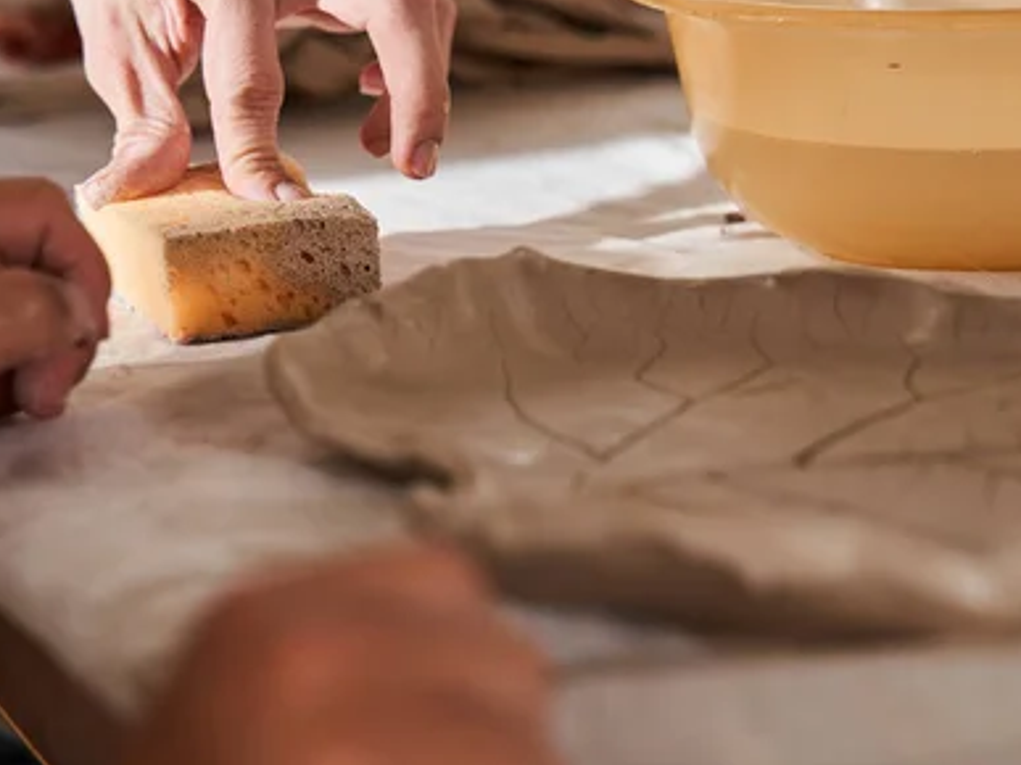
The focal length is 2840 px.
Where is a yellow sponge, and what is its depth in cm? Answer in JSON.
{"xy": [236, 257], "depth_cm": 90.2}
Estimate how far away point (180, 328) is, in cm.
90.5
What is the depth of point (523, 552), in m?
0.685
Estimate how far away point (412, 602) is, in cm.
62.5
